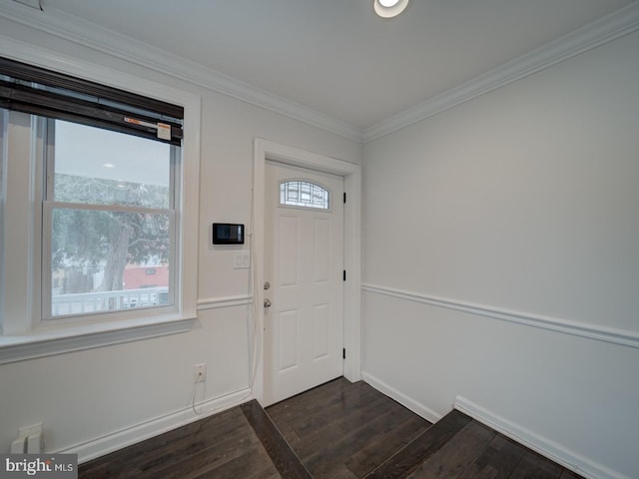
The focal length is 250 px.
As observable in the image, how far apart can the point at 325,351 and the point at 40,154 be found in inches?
99.3

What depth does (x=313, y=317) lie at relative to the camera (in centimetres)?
241

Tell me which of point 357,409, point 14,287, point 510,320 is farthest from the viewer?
point 357,409

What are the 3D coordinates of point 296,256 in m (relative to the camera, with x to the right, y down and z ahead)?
(-0.22, 0.16, 2.29)

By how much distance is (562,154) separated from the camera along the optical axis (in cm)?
141

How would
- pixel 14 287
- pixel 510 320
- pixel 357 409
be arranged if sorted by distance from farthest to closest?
pixel 357 409 → pixel 510 320 → pixel 14 287

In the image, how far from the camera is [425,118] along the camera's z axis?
2.08 m

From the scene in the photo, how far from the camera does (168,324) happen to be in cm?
160

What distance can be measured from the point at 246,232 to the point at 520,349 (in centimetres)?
200

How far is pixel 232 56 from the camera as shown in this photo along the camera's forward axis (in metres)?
1.59

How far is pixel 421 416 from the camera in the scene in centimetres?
204

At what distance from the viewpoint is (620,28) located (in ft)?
4.05

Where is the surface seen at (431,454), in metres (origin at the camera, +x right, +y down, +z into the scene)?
(0.65, 1.25, 1.44)

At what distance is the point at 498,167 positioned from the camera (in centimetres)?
166

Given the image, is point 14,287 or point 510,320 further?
point 510,320

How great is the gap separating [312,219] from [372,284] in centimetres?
90

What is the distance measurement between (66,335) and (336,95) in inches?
92.0

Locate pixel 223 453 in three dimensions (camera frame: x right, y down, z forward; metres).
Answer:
(-0.56, 1.25, 1.45)

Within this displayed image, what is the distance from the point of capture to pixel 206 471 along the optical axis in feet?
4.36

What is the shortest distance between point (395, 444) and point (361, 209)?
1973 mm

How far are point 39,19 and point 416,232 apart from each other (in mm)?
2654

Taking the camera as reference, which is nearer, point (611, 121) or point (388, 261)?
point (611, 121)

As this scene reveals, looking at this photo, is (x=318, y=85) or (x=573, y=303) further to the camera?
(x=318, y=85)
